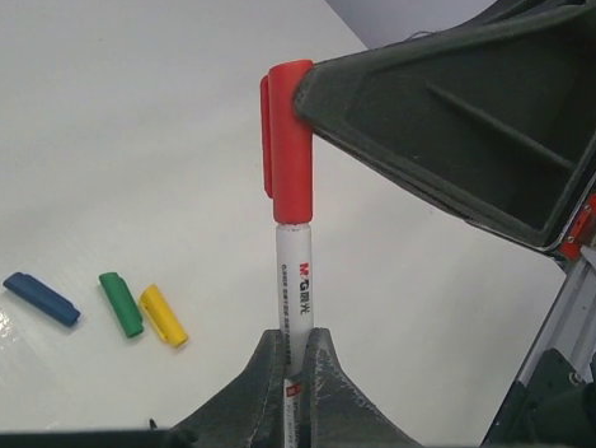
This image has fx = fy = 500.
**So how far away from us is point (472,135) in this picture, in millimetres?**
approx. 136 millimetres

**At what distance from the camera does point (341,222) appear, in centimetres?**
approx. 44.7 centimetres

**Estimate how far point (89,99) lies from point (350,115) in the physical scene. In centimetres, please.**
approx. 31.6 centimetres

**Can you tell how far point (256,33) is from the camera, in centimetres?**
approx. 54.1 centimetres

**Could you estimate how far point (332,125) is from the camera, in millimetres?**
approx. 127 millimetres

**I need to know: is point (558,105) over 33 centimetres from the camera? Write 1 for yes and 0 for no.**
0

